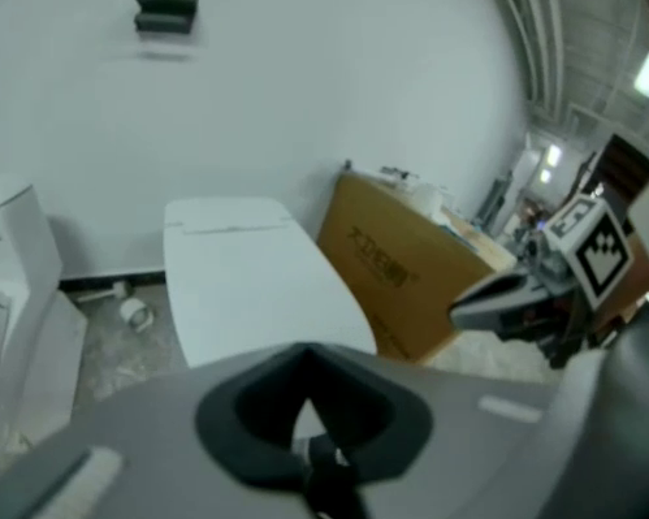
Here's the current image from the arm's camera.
Estimate the camera's range to the white wall at 278,70.
(A) 253 mm (B) 948 mm (C) 490 mm (D) 131 mm
C

Estimate the camera's range to the surface at 372,211.
(A) 782 mm (B) 467 mm
A

Estimate the camera's range to the surface at 225,141.
(A) 564 mm (B) 1089 mm (C) 292 mm (D) 2103 mm
A

Estimate the camera's range to the surface at 148,285.
(A) 337 mm (B) 158 mm (C) 720 mm
C

Estimate the camera's range to the surface at 446,120.
(A) 1074 mm (B) 1738 mm (C) 663 mm
A

Estimate the camera's range to the surface at 420,251.
(A) 643 mm (B) 355 mm
A

